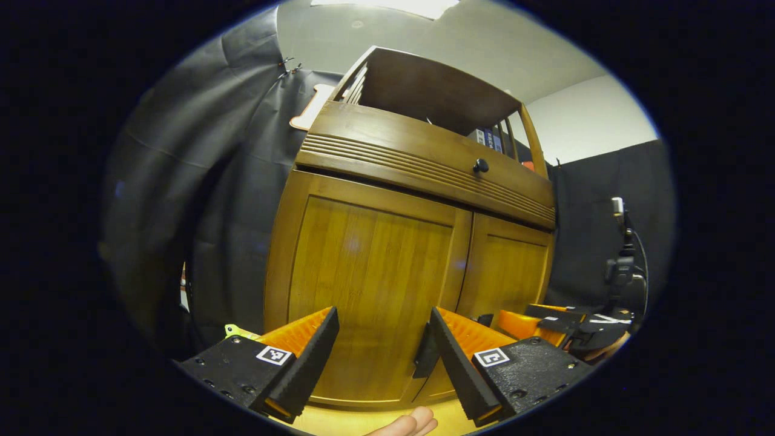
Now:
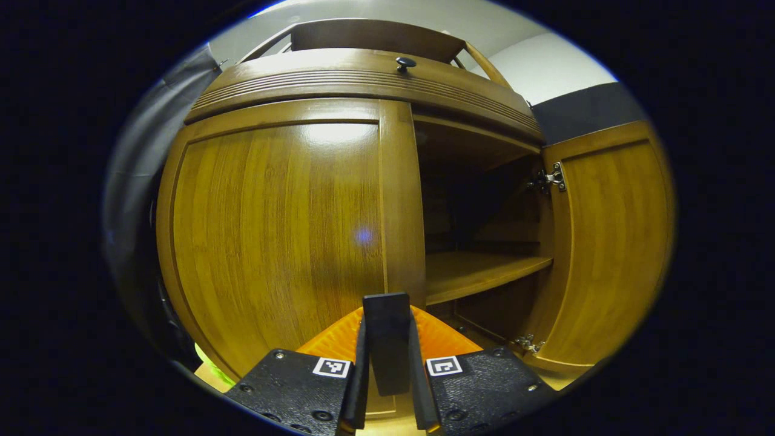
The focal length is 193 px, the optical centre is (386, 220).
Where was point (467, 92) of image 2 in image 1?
[512, 192]
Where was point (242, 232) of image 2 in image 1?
[364, 282]
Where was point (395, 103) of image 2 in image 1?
[465, 210]
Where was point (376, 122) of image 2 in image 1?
[452, 227]
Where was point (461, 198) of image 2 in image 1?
hidden
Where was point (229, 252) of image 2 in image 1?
[350, 292]
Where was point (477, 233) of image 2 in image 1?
hidden
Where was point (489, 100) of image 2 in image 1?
[525, 198]
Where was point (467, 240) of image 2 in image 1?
hidden
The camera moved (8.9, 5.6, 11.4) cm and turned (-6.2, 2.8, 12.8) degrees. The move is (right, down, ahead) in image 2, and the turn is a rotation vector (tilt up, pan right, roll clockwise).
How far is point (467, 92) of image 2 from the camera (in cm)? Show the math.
Same point in image 1: (512, 192)
Lens distortion: too large to triangulate
Depth by eye: about 19.1 cm
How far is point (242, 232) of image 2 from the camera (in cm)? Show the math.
Same point in image 1: (364, 282)
Lens distortion: too large to triangulate
Depth by eye: about 11.8 cm
